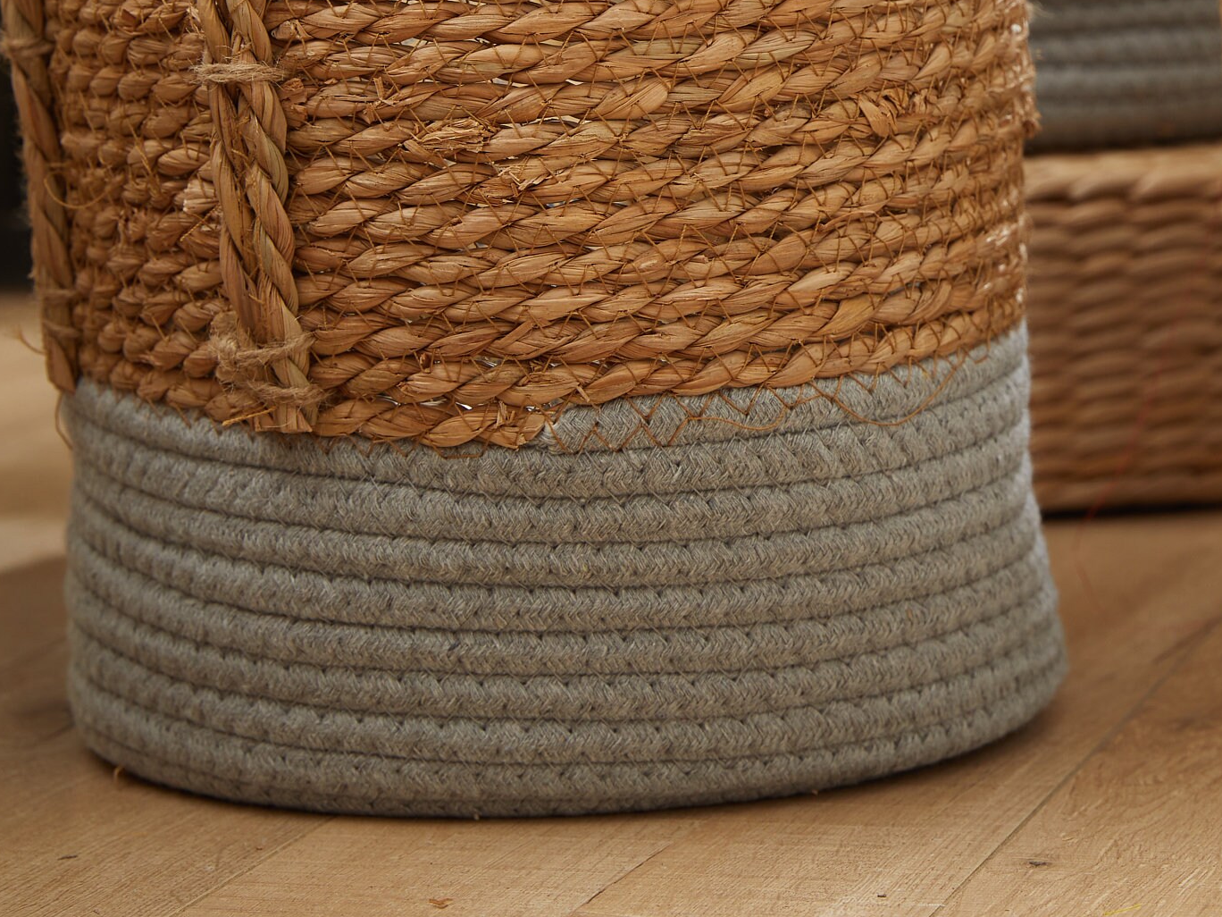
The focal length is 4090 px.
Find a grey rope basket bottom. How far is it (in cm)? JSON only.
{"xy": [565, 597], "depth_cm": 112.6}
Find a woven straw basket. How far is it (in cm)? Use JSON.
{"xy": [520, 168], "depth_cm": 110.4}
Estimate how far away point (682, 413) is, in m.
1.128
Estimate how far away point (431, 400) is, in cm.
111.7
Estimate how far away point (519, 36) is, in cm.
109.8
